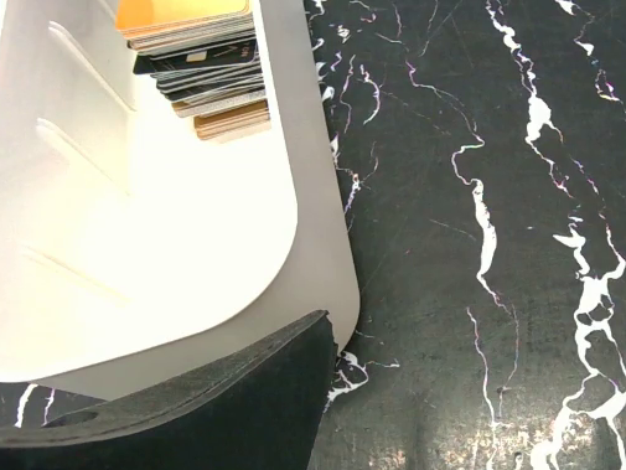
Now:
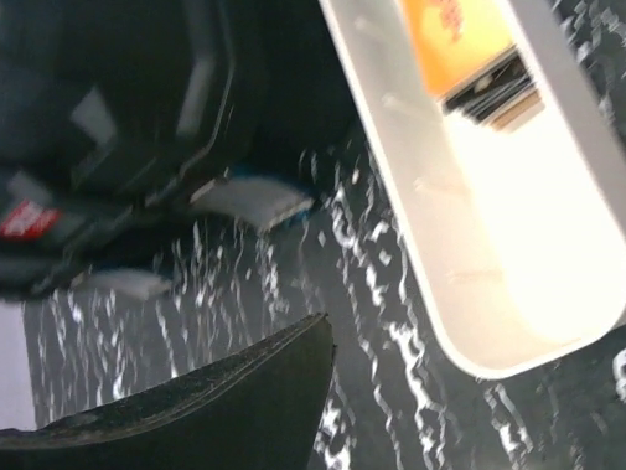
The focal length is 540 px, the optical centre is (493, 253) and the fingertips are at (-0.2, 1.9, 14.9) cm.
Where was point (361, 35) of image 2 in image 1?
out of view
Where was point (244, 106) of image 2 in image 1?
out of view
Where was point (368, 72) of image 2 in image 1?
out of view
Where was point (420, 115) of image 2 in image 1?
[100, 77]
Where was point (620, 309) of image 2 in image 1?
[252, 298]
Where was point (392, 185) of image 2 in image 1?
out of view
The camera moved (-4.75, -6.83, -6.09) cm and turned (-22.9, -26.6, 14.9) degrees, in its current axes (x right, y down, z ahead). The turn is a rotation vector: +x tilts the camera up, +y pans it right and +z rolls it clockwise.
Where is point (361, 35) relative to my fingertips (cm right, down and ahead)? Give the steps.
In image 1: out of view, so can't triangulate
Estimated depth ≈ 31.6 cm
Right of the camera ≈ -7.8 cm
Down from the camera ≈ -12.9 cm
Offset = (right, down, depth) − fingertips = (-7.8, -12.9, 31.6) − (-0.2, 1.9, 14.9) = (-7.6, -14.8, 16.7) cm
Is that point where the fingertips would close? no
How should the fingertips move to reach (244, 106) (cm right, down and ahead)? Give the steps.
In image 1: out of view, so can't triangulate
Estimated depth ≈ 31.8 cm
Right of the camera ≈ -14.8 cm
Down from the camera ≈ -8.8 cm
Offset = (right, down, depth) − fingertips = (-14.8, -8.8, 31.8) − (-0.2, 1.9, 14.9) = (-14.6, -10.7, 16.9) cm
Is that point where the fingertips would close? no
